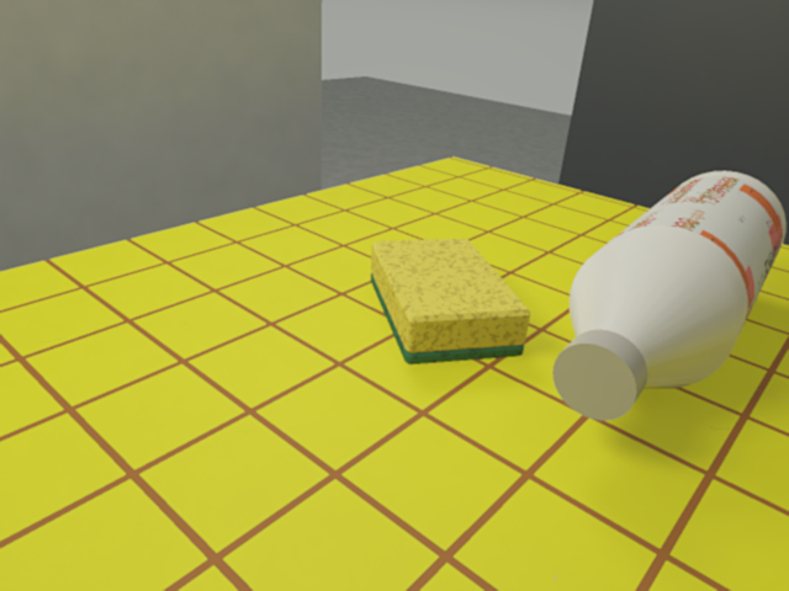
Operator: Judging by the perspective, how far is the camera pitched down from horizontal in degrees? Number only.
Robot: 27
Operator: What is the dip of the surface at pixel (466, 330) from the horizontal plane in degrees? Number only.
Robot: 90
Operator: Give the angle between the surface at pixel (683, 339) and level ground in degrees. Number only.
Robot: 69
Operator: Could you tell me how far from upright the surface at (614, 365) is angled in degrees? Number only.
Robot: 0
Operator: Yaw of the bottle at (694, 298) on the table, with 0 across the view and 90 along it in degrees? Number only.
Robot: 53
